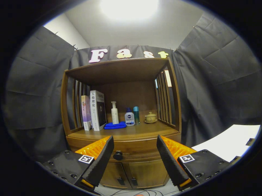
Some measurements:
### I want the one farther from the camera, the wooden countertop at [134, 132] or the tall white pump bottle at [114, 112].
The tall white pump bottle is deeper.

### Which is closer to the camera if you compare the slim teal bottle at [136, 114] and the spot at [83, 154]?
The spot at [83, 154], I think.

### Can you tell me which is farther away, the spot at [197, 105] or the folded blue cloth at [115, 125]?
That's the spot at [197, 105].

